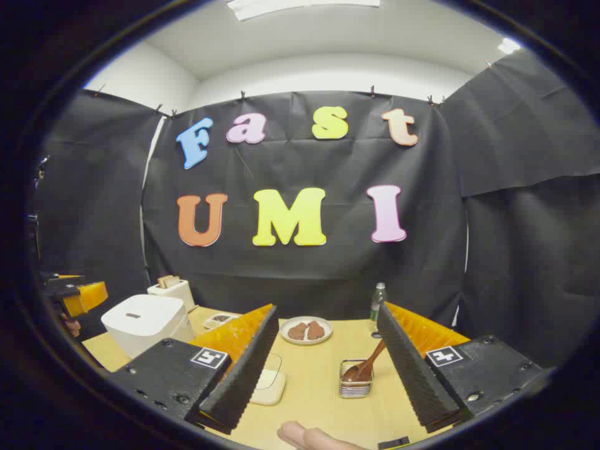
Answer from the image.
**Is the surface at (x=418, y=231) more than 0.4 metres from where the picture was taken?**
yes

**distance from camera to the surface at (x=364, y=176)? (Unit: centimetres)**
94.1 centimetres

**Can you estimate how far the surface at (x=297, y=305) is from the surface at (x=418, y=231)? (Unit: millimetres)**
725 millimetres

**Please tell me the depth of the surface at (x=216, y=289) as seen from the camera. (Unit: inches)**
36.6 inches

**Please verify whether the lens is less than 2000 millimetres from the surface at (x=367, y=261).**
yes

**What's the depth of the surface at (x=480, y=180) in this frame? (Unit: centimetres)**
66.6 centimetres

